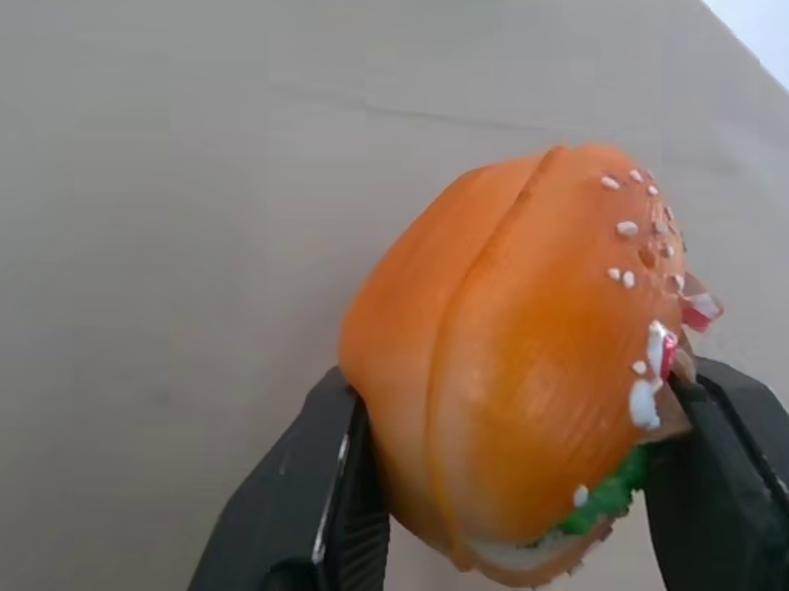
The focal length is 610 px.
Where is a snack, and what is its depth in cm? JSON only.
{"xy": [511, 344], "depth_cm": 6.4}
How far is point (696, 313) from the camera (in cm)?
8.2
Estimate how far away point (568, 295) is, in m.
0.066
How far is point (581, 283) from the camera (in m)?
0.067
